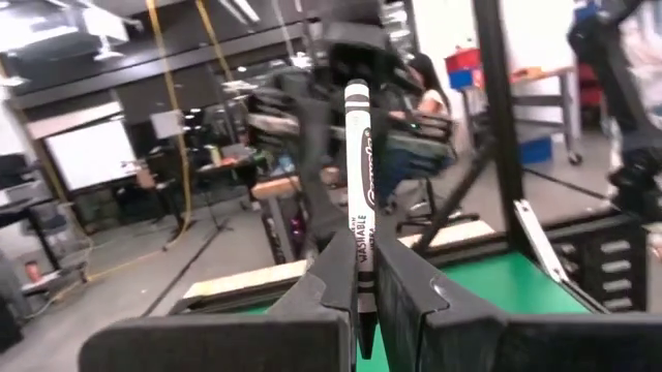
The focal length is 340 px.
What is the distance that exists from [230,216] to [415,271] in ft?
14.929

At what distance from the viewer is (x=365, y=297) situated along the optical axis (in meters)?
0.094

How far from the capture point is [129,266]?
355.6 cm

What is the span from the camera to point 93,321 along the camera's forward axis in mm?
2478

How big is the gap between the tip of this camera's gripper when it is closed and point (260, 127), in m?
0.251

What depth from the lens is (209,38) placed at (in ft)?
13.127

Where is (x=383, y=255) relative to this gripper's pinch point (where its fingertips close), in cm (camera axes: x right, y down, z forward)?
(0.2, -0.2, -2.5)

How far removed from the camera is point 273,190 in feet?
6.338

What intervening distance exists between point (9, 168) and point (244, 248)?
2146mm

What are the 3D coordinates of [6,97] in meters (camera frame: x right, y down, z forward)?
(-3.957, -1.103, 4.014)

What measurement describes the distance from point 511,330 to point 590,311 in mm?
569

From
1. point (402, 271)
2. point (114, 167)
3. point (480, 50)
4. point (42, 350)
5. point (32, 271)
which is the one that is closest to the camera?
point (402, 271)

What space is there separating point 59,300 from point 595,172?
486.3 centimetres

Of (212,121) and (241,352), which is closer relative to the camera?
(241,352)

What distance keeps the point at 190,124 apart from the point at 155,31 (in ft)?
3.869

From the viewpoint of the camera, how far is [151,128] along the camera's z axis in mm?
3897

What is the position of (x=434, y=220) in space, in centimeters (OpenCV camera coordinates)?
(19.9, 6.3, 66.1)

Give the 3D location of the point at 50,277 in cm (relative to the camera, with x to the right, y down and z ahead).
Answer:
(-274.9, 86.0, 320.7)

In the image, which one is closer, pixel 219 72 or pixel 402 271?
pixel 402 271

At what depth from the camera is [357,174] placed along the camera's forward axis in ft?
0.347

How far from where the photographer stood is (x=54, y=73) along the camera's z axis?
4.026 m

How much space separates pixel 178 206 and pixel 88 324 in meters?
1.902

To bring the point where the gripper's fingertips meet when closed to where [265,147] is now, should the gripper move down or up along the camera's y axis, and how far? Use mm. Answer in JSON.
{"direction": "up", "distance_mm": 62}

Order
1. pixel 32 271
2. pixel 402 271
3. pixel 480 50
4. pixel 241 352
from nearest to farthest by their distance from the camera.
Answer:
pixel 241 352 → pixel 402 271 → pixel 480 50 → pixel 32 271

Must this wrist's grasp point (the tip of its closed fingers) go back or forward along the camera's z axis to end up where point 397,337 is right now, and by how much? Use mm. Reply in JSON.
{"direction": "back", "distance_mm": 38}

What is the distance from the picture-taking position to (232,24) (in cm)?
398.4

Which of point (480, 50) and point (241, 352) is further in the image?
point (480, 50)
